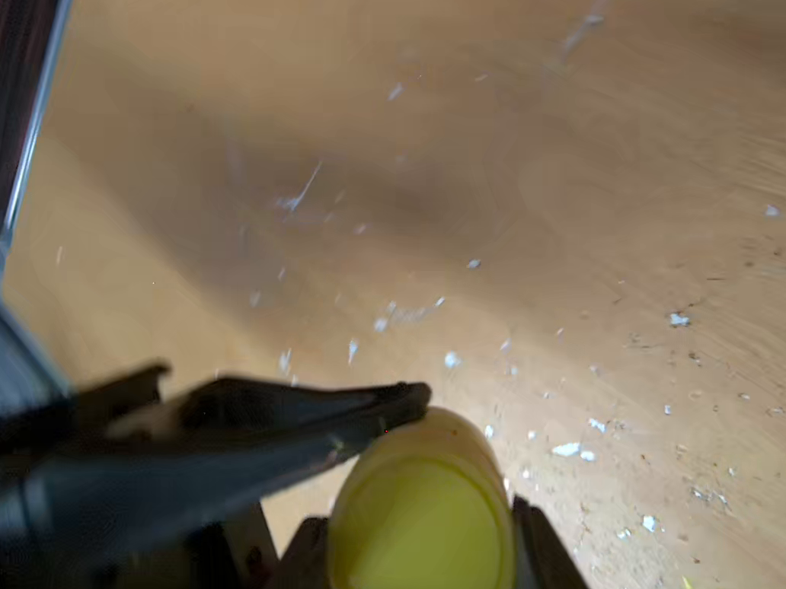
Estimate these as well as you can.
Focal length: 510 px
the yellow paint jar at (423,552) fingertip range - 0.012 meters
